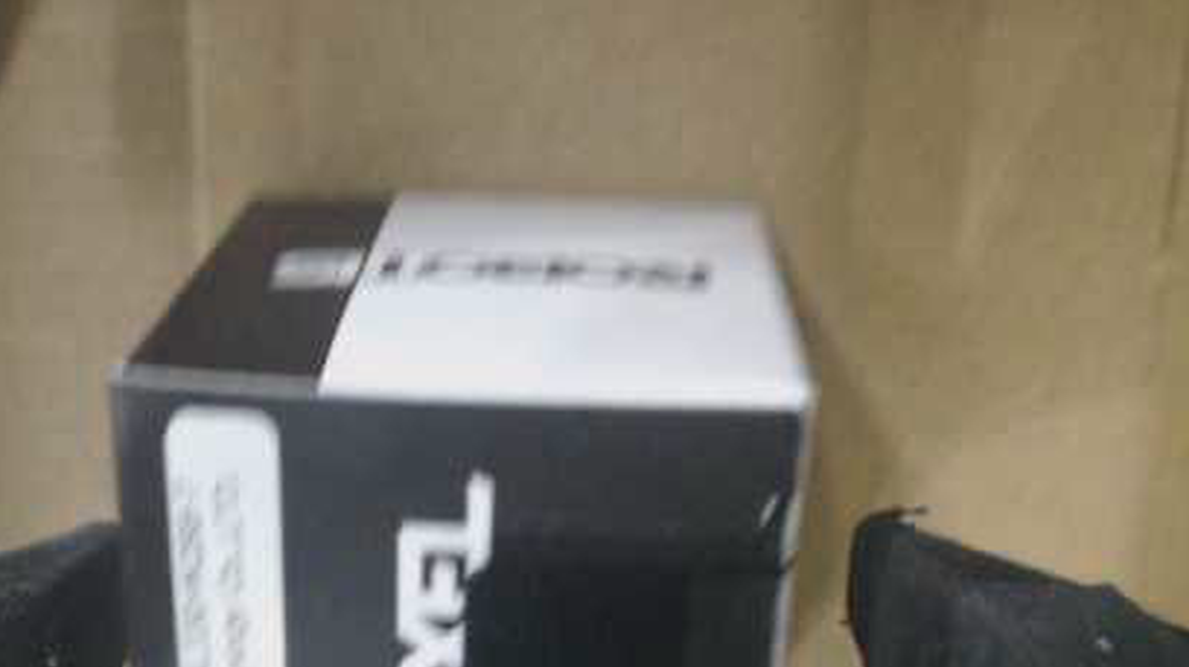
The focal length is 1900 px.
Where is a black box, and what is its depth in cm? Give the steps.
Pixel: (464, 452)
Edges: (136, 634), (783, 653)
Size in pixels = sqrt((783 - 136)^2 + (653 - 634)^2) = 647 px
Actual size: about 4.6 cm
Depth = focal length * actual size / size in pixels = 1900 * 4.6 / 647 = 13.5 cm
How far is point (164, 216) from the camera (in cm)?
18.0
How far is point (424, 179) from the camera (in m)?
0.18
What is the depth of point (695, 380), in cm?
12.9
